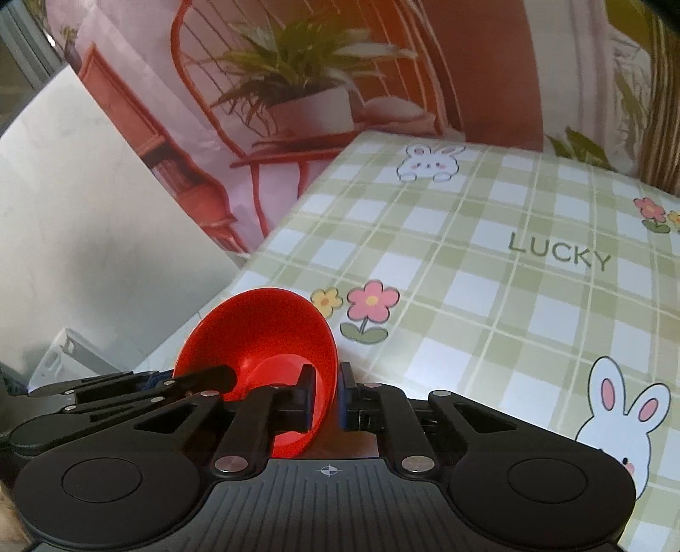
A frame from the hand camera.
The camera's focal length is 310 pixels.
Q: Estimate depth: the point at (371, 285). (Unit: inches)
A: About 10.6in from the camera.
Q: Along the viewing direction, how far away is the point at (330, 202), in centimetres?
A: It's 36.6cm away.
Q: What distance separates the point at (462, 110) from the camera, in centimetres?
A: It's 35.1cm away.
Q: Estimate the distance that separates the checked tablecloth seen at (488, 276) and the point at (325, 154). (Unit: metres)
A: About 0.413m.
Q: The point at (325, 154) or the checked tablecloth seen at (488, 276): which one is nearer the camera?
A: It's the checked tablecloth seen at (488, 276).
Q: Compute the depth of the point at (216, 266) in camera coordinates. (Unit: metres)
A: I'd say 1.097m.
